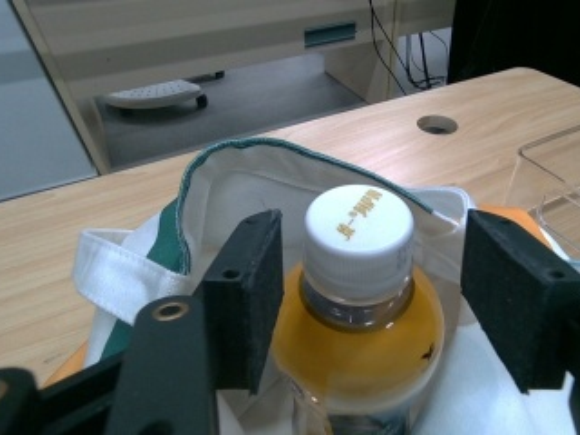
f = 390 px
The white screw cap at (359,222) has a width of 2.7cm.
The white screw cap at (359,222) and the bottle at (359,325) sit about 3.2cm from each other.
